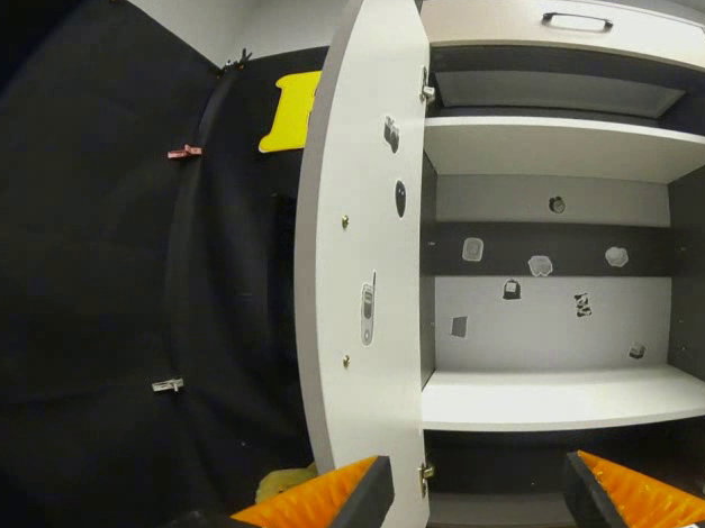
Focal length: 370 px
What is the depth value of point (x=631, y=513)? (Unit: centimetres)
It's roughly 5.9 cm from the lens.
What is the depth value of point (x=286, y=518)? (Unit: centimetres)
It's roughly 9.4 cm from the lens.
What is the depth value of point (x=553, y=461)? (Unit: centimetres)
It's roughly 48.1 cm from the lens.
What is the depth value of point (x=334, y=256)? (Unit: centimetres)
It's roughly 21.9 cm from the lens.
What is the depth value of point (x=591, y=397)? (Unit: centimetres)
It's roughly 40.3 cm from the lens.
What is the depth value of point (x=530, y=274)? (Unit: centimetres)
It's roughly 61.7 cm from the lens.
